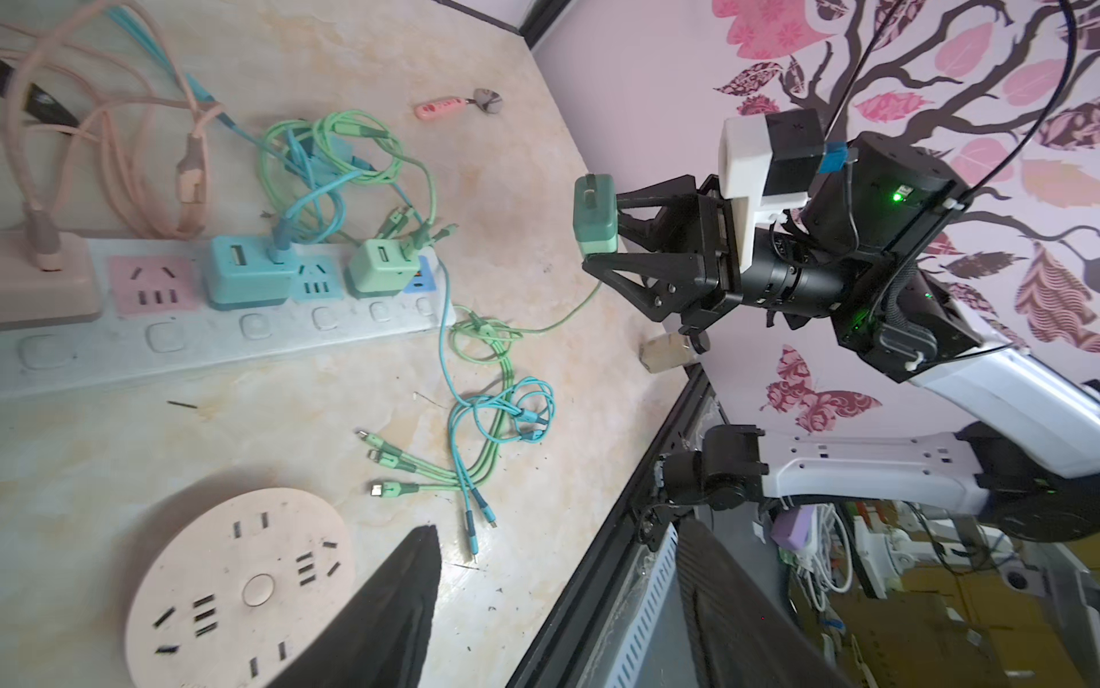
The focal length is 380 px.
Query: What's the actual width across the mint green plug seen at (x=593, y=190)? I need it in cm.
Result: 2.8 cm
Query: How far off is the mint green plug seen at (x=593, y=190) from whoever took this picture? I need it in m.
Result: 0.254 m
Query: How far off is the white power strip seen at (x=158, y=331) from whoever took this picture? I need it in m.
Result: 0.217 m
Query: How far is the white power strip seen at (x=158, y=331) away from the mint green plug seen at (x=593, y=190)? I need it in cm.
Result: 26.8 cm
